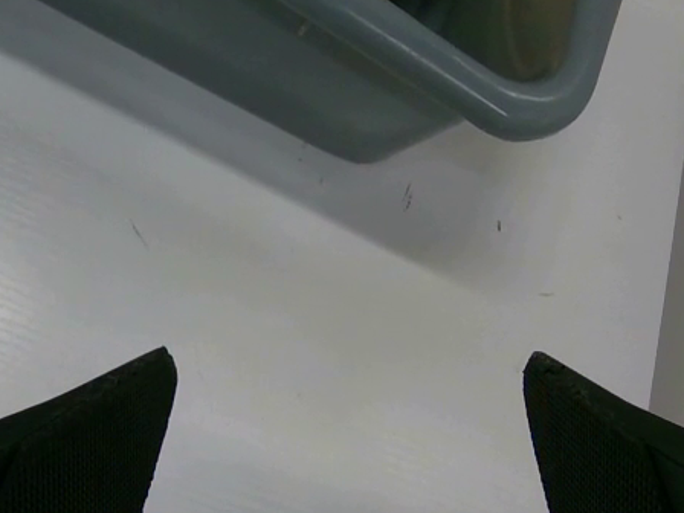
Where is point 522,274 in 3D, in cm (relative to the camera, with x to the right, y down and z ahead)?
(12.1, 1.2, 39.4)

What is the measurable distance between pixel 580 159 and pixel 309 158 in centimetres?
21.6

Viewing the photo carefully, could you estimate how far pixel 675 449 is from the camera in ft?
0.267

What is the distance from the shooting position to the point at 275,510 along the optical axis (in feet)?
0.982

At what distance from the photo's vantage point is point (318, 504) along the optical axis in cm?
30.8

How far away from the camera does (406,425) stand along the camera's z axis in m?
0.338

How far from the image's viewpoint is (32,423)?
98mm

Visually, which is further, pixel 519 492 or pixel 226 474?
pixel 519 492

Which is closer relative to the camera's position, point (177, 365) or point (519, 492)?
point (177, 365)

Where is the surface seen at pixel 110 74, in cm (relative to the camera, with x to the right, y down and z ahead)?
(-11.7, -9.2, 31.4)

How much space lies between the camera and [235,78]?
30.6cm

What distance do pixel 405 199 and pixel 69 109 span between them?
188 millimetres

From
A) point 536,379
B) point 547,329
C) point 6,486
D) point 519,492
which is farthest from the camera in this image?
point 547,329

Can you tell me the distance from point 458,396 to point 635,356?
158 mm

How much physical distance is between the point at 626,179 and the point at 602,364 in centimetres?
14.8

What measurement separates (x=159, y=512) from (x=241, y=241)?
0.139 metres

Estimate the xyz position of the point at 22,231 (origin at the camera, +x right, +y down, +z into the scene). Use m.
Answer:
(-0.147, -0.011, 0.282)

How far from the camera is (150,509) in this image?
0.277 meters

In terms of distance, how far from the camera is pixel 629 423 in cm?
9.3

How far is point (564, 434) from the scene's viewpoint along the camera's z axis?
11.3cm

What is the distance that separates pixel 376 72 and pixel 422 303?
15.5 centimetres

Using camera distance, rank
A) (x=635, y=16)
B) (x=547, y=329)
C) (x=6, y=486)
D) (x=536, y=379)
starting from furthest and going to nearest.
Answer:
(x=635, y=16) > (x=547, y=329) > (x=536, y=379) > (x=6, y=486)
